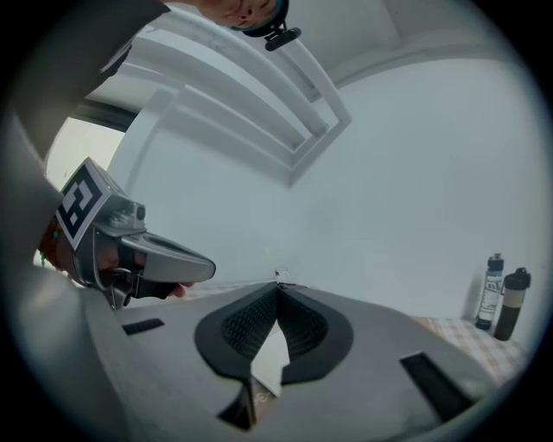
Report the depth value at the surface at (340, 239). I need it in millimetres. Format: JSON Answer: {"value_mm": 647}
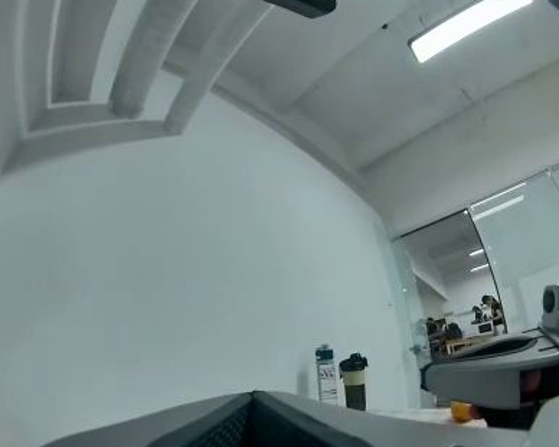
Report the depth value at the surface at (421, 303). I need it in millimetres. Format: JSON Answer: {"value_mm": 2189}
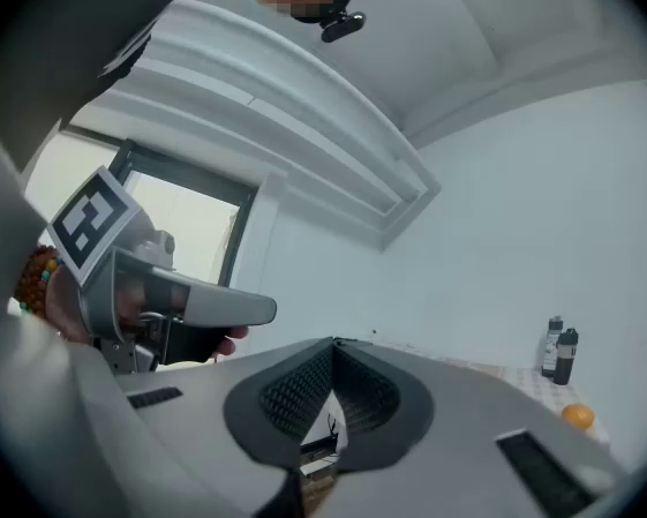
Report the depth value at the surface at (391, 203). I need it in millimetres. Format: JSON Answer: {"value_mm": 1416}
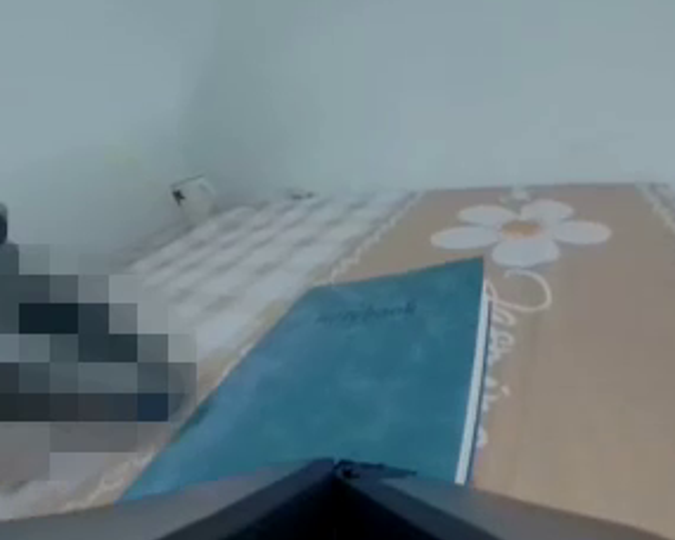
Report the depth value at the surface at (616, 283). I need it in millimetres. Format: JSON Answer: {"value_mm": 223}
